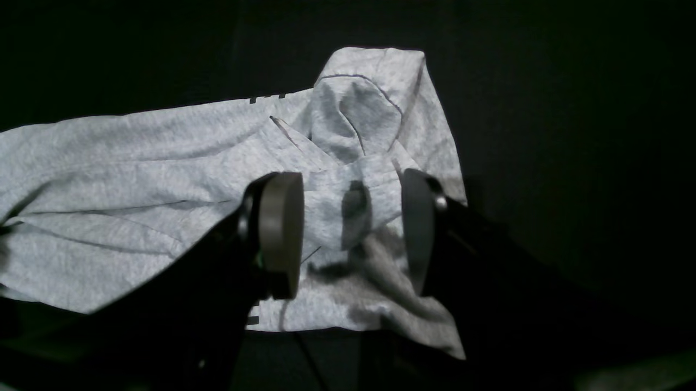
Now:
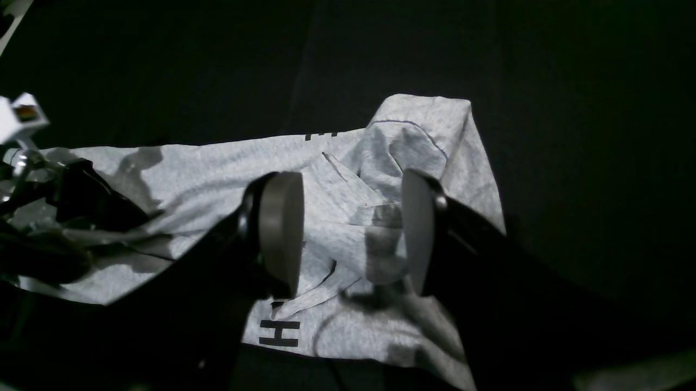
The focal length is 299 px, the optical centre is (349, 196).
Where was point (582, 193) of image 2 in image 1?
[536, 143]
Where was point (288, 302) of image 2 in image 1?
hidden
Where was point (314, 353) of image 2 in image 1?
[280, 328]
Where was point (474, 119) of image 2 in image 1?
[429, 72]
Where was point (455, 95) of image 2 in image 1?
[409, 47]
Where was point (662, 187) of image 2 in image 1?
[610, 132]
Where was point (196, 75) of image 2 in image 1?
[116, 34]
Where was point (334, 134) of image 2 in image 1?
[281, 96]
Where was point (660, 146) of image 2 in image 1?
[608, 92]
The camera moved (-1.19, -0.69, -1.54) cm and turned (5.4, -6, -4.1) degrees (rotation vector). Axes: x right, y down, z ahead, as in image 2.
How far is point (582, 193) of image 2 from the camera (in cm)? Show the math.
Match in image 1: (536, 143)
Lens distortion: small
Without the rotation = (536, 143) rotated by (-5.4, 6, 4.1) degrees = (583, 184)
Disparity in y = 184 − 193 = -9 px, too small to triangulate
Depth ≈ 25.0 cm
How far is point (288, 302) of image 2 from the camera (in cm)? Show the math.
Match in image 1: hidden, so can't triangulate
Depth ≈ 25.2 cm
